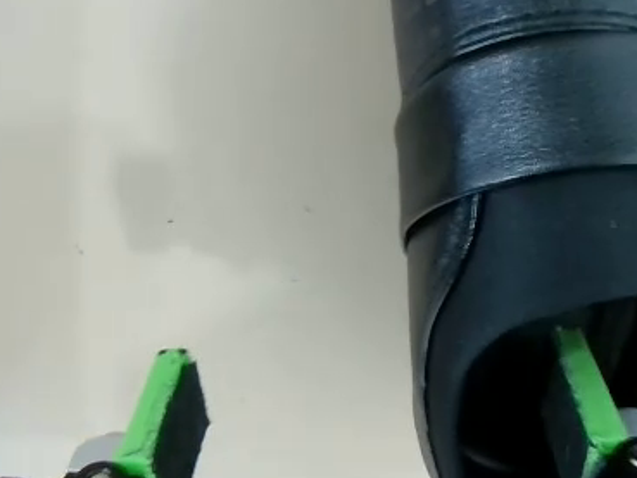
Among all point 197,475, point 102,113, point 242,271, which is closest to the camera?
point 102,113

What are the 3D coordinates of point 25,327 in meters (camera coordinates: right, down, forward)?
(-0.117, 0.035, 0.228)

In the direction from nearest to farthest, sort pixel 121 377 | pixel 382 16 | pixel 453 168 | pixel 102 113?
1. pixel 453 168
2. pixel 382 16
3. pixel 102 113
4. pixel 121 377

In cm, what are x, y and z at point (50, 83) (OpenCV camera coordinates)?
(-8.3, -4.7, 17.7)

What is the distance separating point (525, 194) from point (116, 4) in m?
0.13

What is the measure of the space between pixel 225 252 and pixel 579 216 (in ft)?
0.44

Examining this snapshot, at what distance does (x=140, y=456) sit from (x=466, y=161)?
0.08 meters

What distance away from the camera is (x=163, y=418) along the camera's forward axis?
0.378 ft

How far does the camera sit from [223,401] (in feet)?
0.78

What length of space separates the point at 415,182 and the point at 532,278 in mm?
29

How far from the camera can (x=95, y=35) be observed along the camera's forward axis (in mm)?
169

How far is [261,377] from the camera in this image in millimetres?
228

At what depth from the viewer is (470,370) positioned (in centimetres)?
10.5

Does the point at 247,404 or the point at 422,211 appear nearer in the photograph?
the point at 422,211

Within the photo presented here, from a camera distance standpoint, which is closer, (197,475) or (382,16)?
(382,16)

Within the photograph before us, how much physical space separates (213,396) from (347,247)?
86 millimetres

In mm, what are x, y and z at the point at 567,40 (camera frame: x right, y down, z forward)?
(39, -32, 91)

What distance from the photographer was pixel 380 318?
210 mm

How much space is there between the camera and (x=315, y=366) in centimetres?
22.3

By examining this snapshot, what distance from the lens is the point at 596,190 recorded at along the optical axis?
0.09m

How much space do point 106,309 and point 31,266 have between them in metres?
0.03

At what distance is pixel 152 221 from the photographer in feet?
0.65

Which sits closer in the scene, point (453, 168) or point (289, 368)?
point (453, 168)
